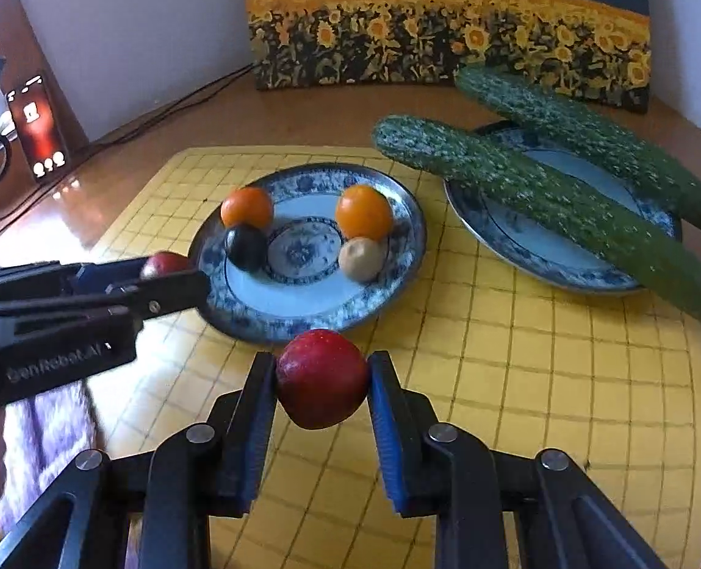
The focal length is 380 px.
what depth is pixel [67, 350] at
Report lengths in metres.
approximately 0.09 m
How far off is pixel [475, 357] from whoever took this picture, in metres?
approximately 0.18 m
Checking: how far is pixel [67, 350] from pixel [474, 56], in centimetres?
approximately 43 cm
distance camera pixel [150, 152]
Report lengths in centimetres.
approximately 38 cm
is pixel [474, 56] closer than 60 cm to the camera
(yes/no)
yes
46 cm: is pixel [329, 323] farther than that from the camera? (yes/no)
no
